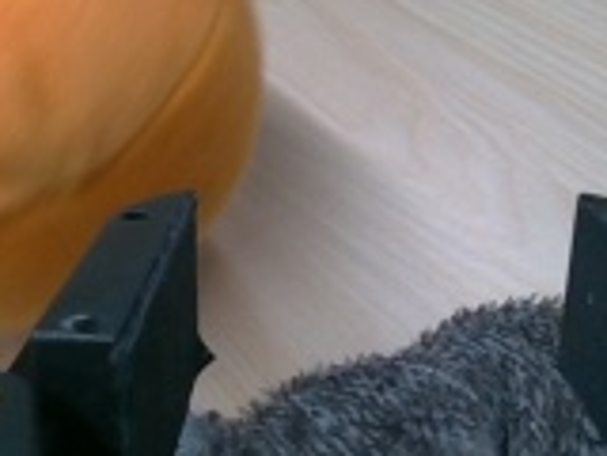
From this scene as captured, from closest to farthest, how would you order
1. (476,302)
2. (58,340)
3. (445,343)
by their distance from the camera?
(58,340) < (445,343) < (476,302)

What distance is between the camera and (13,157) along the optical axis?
0.144 metres

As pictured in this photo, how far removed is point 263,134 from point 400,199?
5.5cm

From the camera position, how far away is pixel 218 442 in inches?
5.92

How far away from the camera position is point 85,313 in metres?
0.076

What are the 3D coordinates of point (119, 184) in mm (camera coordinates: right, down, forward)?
(-35, -8, 155)

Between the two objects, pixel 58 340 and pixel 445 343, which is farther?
pixel 445 343

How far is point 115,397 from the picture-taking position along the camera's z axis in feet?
0.239

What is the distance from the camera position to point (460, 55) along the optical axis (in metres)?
0.283

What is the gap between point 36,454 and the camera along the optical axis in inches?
2.47

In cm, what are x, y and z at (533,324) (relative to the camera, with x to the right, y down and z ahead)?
(4.7, 2.0, 17.1)

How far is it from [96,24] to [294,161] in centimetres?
11.5

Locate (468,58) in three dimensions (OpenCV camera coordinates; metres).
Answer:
(0.057, -0.058, 0.282)

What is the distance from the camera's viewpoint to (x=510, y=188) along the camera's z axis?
0.777 feet

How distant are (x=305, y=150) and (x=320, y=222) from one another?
0.032 metres

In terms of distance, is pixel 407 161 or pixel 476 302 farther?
pixel 407 161

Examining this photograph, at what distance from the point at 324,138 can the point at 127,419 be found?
0.195m

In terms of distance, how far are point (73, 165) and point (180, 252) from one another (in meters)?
0.062

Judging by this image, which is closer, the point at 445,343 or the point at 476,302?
the point at 445,343

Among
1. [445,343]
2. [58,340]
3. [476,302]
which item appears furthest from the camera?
[476,302]

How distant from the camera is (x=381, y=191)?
0.796ft

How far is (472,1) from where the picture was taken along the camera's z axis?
0.306 m

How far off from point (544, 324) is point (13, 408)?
5.01 inches
